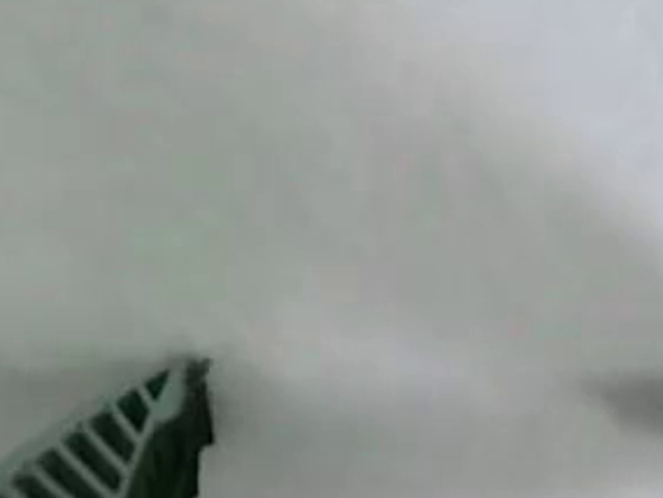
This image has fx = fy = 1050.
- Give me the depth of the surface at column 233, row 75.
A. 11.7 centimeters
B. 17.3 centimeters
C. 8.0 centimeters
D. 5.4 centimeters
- A
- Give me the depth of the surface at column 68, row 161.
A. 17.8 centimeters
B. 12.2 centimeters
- B
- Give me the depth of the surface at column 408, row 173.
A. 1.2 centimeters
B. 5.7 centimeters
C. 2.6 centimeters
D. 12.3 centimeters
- D
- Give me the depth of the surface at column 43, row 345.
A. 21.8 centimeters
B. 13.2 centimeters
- B
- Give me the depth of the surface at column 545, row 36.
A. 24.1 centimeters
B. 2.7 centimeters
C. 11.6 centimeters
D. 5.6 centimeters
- C
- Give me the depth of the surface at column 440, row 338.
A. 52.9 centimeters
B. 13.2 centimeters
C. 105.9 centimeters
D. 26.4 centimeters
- B
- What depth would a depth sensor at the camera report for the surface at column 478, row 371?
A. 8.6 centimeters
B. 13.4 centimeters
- B
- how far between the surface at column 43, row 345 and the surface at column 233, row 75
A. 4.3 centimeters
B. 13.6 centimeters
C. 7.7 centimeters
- A
